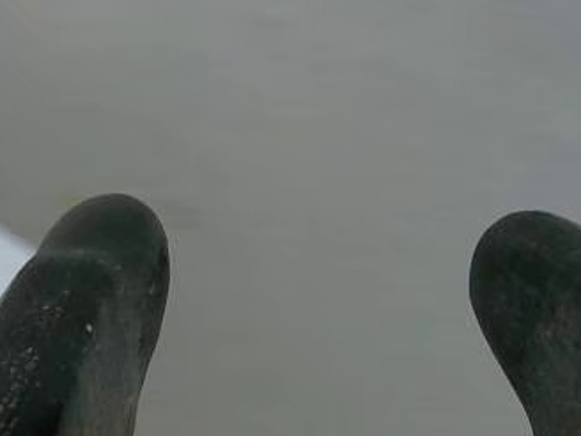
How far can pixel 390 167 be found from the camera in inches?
13.21

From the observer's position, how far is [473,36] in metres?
0.295

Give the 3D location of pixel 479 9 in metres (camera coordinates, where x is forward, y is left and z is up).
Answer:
(0.290, -0.076, 0.084)

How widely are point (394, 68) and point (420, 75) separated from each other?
0.040 feet

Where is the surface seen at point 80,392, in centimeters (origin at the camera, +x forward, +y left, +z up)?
(6.3, 1.8, -1.5)

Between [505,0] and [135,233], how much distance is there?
237 mm

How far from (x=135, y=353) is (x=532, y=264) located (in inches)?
1.92

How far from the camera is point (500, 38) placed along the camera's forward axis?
0.290 m

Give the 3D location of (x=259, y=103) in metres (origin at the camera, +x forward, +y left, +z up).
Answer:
(0.354, 0.015, 0.057)

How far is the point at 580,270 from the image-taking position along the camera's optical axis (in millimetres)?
80

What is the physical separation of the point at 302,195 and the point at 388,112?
0.066 metres

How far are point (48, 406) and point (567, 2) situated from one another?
26.7 centimetres

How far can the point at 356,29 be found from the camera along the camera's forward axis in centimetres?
31.6

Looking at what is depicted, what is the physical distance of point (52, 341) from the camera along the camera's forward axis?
0.211 ft

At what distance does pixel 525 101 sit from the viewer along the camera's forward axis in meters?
0.296

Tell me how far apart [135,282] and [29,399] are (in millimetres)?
24

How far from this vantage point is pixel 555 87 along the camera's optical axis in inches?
11.36

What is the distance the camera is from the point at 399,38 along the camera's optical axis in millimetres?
309
